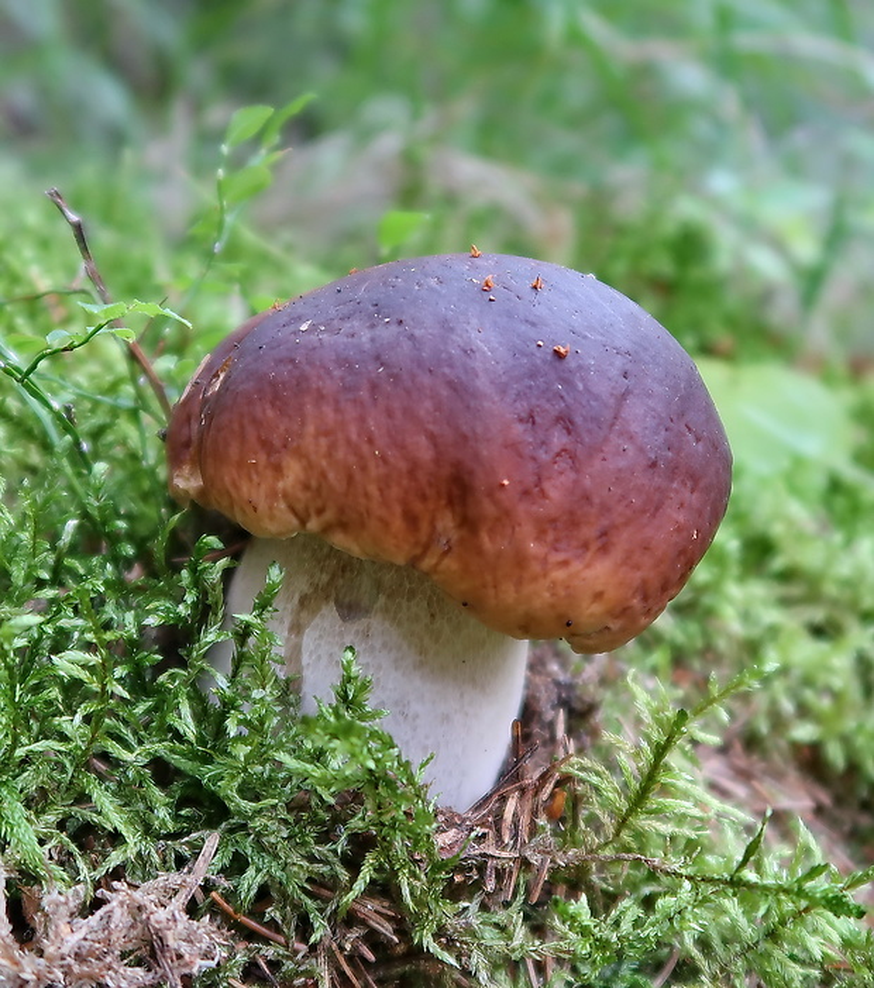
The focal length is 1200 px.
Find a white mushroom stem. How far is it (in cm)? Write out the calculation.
Pixel: (399, 656)
Opposite edges: (247, 548), (506, 740)
Size in pixels = sqrt((506 - 247)**2 + (740 - 548)**2) = 322 px
True size ~ 5.6 cm
Depth = focal length * true size / size in pixels = 1200 * 5.6 / 322 = 20.9 cm
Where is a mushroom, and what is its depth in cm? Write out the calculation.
Pixel: (456, 485)
Opposite edges: (176, 494), (730, 468)
Size in pixels = sqrt((730 - 176)**2 + (494 - 468)**2) = 555 px
True size ~ 8.8 cm
Depth = focal length * true size / size in pixels = 1200 * 8.8 / 555 = 19.0 cm
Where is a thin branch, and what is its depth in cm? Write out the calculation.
Pixel: (105, 296)
Opposite edges: (51, 189), (169, 415)
Size in pixels = sqrt((169 - 51)**2 + (415 - 189)**2) = 255 px
True size ~ 4.7 cm
Depth = focal length * true size / size in pixels = 1200 * 4.7 / 255 = 22.1 cm
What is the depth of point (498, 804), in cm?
22.0
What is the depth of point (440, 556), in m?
0.186
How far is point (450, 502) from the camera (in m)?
0.184
